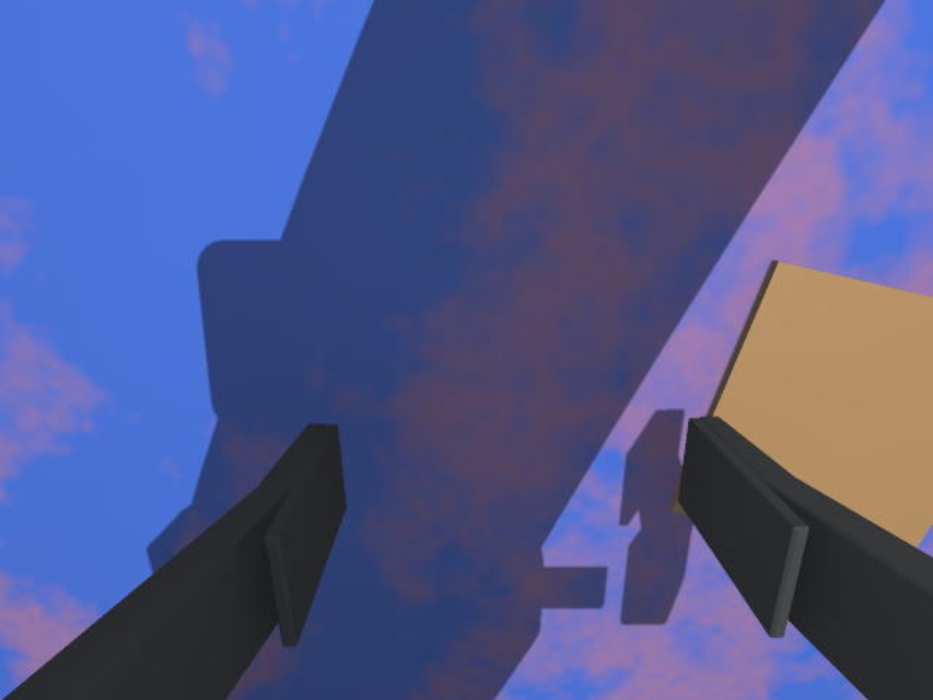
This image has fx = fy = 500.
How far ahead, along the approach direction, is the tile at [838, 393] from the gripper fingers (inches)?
0.4
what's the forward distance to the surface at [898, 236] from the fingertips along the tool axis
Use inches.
0.4
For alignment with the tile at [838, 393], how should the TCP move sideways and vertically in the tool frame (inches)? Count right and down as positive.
(+3.1, -0.5)
